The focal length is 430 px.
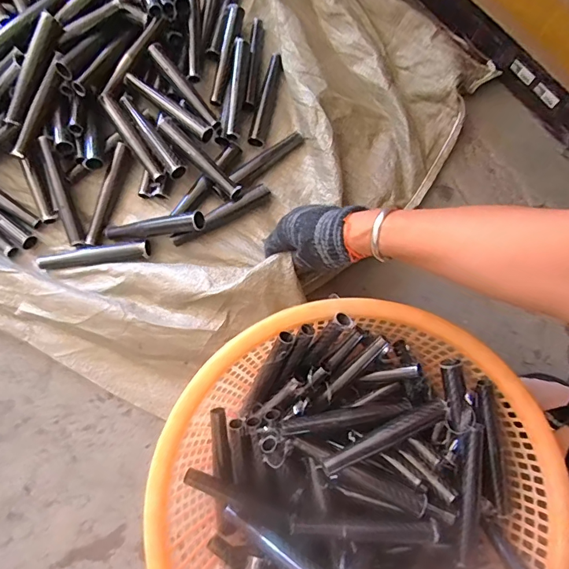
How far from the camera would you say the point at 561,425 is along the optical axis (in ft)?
1.669

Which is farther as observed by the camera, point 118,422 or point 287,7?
point 287,7

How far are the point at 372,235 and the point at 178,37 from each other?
0.433 m

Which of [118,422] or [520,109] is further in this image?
[520,109]

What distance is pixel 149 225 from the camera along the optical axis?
0.548 meters

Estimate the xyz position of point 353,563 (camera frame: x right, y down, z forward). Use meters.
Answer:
(0.073, 0.298, 0.459)

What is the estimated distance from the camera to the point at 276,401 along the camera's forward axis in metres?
0.473

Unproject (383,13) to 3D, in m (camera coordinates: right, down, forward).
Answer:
(0.145, -0.400, 0.634)

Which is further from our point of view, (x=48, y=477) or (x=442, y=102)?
(x=442, y=102)

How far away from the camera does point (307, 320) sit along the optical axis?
45.1cm

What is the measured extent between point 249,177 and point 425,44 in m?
0.325

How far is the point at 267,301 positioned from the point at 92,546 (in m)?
0.368

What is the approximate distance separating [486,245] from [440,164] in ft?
1.064

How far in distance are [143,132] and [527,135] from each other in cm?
55.3

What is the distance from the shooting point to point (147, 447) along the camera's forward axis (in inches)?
21.49

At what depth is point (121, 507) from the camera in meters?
0.532

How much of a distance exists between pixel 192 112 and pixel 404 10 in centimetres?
34.7

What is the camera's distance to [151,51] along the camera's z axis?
0.603m

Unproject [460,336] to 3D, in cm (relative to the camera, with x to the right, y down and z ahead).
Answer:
(18.3, 5.4, 44.6)

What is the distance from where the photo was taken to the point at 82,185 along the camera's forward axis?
0.608 meters

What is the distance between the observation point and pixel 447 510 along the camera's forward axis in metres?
0.462
